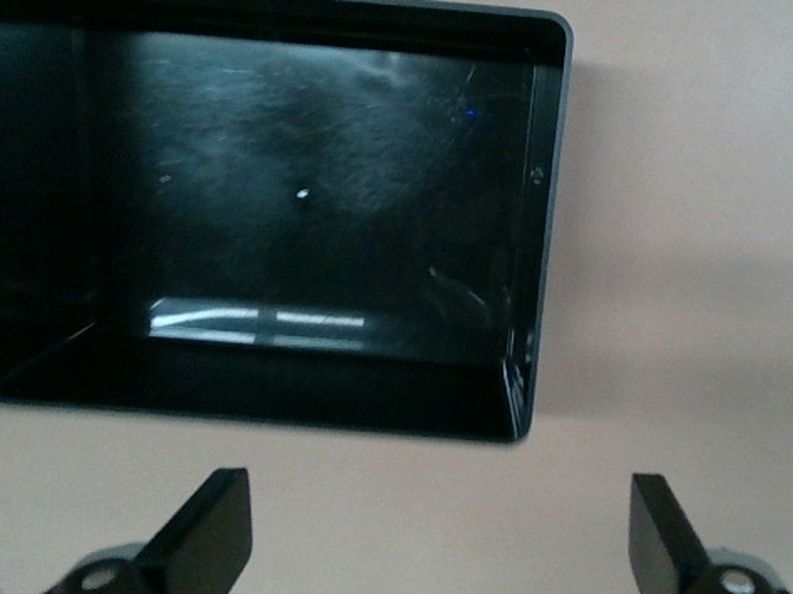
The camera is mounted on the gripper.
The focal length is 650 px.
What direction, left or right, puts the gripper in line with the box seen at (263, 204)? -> left
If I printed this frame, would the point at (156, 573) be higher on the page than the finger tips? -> no
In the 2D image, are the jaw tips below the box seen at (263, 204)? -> yes
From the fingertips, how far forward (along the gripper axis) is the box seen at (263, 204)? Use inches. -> 11.8 in
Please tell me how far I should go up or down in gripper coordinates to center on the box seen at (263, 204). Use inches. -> 2.4 in up
